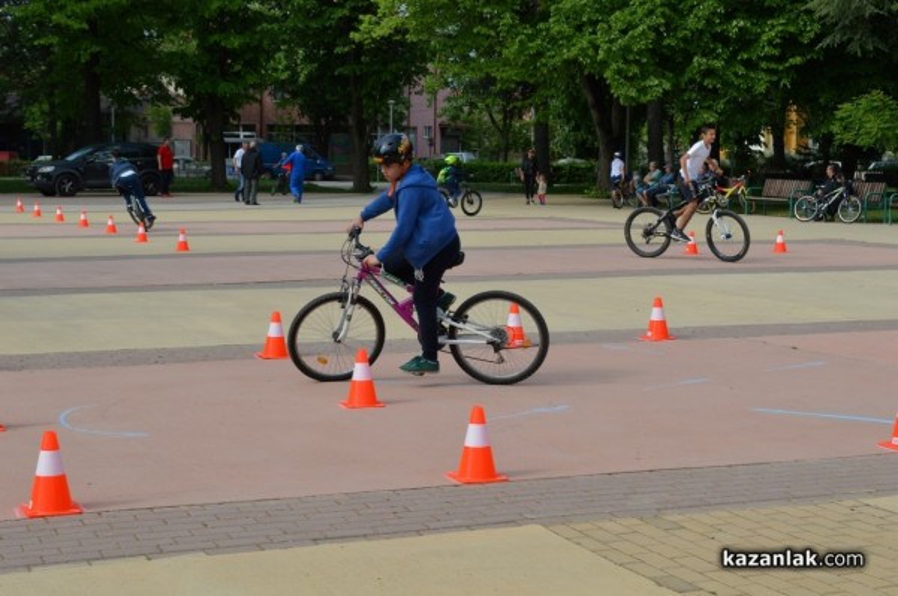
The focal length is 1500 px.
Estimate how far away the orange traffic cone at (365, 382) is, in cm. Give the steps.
Edge pixels: (360, 349), (377, 407)
True span ~ 39.8 cm
Apparent span = sqrt((377 - 360)**2 + (407 - 349)**2) = 60 px
Depth = focal length * true span / apparent span = 1500 * 39.8 / 60 = 995.0 cm
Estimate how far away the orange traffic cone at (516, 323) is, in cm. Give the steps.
Edge pixels: (513, 303), (519, 348)
True span ~ 31.8 cm
Apparent span = sqrt((519 - 513)**2 + (348 - 303)**2) = 45 px
Depth = focal length * true span / apparent span = 1500 * 31.8 / 45 = 1060.0 cm
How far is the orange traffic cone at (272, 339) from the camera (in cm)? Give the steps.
Edge pixels: (272, 312), (272, 359)
True span ~ 37.9 cm
Apparent span = 359 - 312 = 47 px
Depth = focal length * true span / apparent span = 1500 * 37.9 / 47 = 1209.6 cm
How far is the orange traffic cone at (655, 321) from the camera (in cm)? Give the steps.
Edge pixels: (656, 296), (667, 340)
True span ~ 39.0 cm
Apparent span = sqrt((667 - 656)**2 + (340 - 296)**2) = 45 px
Depth = focal length * true span / apparent span = 1500 * 39.0 / 45 = 1300.0 cm
